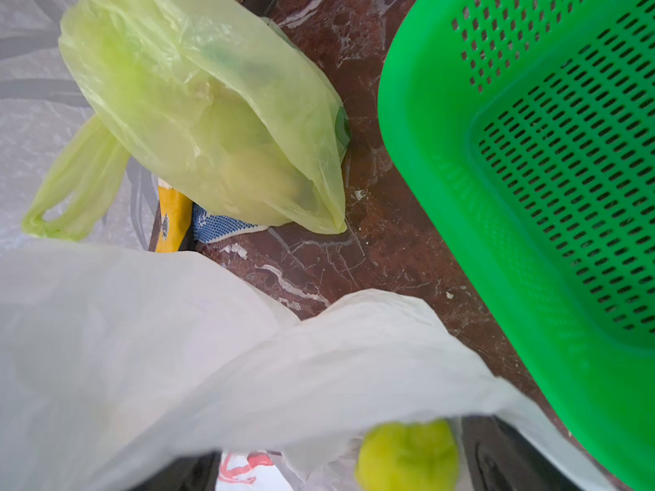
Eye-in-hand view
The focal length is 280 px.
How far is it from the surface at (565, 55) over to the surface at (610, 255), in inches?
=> 5.3
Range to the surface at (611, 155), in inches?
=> 6.8
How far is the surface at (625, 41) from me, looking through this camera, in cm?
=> 17.2
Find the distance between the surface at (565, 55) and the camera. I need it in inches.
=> 7.4
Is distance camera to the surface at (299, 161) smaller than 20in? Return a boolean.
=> true
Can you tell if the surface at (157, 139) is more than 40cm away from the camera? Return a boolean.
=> false
